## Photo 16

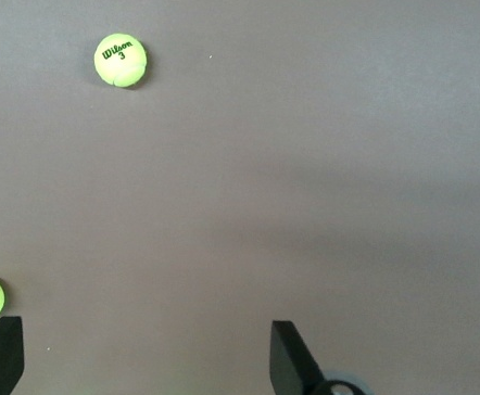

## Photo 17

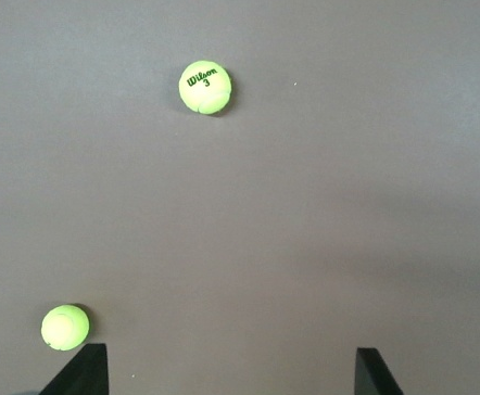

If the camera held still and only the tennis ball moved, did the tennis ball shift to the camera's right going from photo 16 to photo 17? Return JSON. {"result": "yes"}
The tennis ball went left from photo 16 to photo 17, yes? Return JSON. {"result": "no"}
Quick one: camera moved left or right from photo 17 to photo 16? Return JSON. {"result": "right"}
